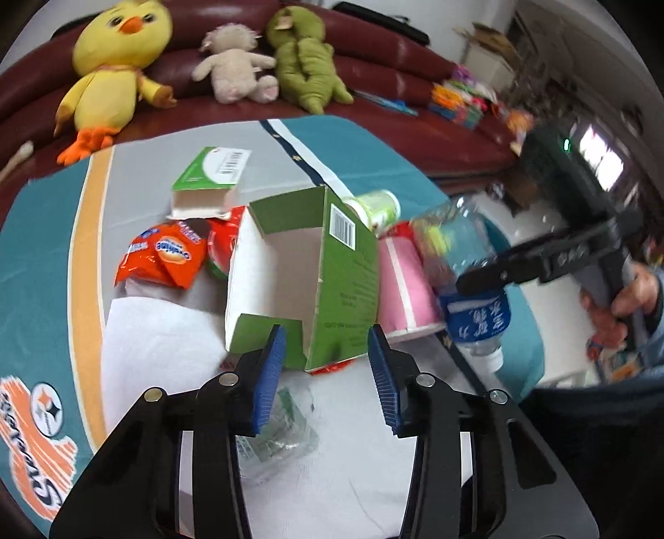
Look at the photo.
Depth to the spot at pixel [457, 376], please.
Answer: about 0.233 m
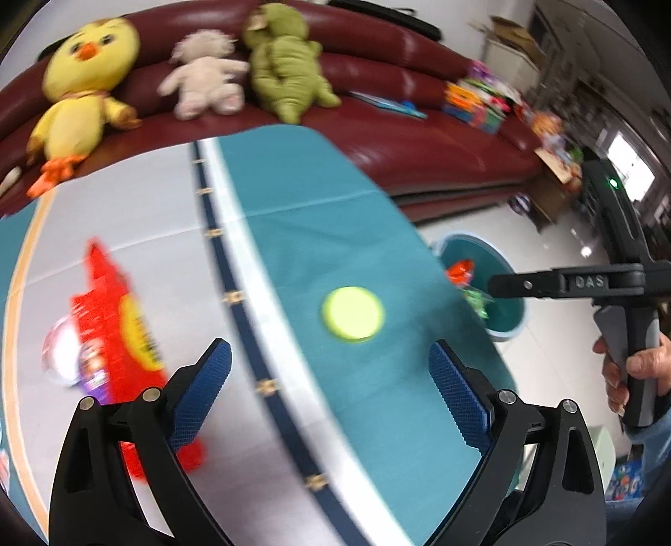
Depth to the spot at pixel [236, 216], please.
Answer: about 0.292 m
